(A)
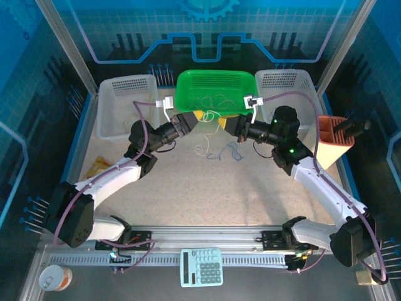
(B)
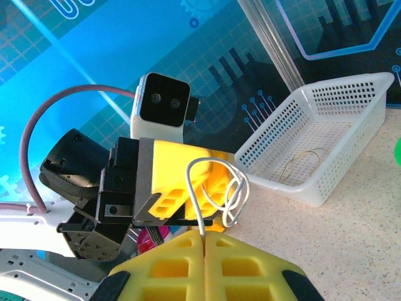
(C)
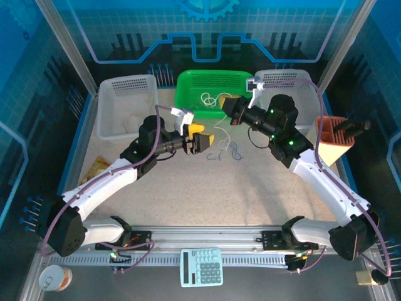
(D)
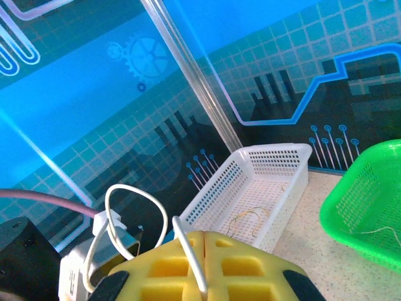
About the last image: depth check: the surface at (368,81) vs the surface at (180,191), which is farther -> The surface at (180,191)
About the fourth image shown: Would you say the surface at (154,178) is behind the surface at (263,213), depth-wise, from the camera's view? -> Yes
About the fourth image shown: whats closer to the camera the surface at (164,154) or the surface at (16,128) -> The surface at (16,128)
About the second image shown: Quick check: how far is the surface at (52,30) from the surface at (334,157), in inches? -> About 27.4 inches
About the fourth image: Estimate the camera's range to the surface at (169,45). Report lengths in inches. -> About 30.4 inches
